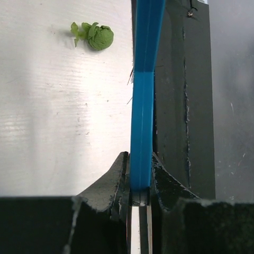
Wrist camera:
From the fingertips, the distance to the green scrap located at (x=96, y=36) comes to 18 centimetres.
